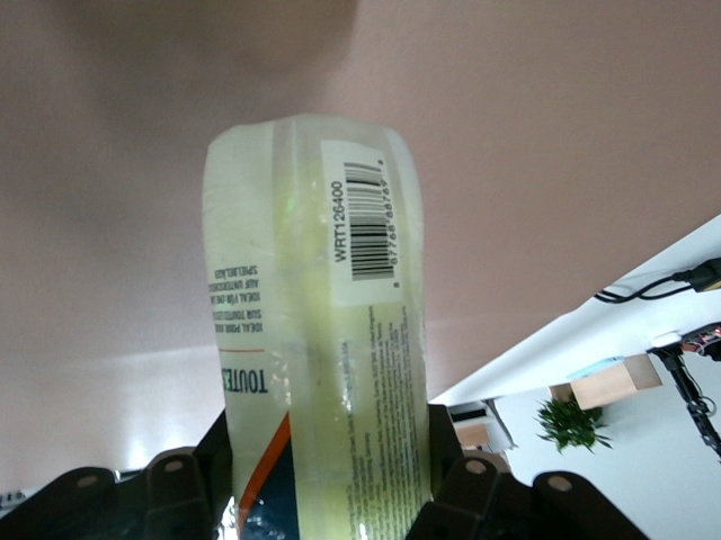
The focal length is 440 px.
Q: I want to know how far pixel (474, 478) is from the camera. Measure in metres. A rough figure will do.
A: 0.11 metres
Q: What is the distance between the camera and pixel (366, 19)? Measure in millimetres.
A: 172 millimetres
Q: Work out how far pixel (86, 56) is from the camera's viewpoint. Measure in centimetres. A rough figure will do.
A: 16 centimetres
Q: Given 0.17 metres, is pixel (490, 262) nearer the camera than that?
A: nope
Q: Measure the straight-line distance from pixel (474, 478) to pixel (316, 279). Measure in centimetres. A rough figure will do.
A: 6 centimetres
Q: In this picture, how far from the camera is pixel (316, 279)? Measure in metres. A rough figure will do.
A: 0.12 metres
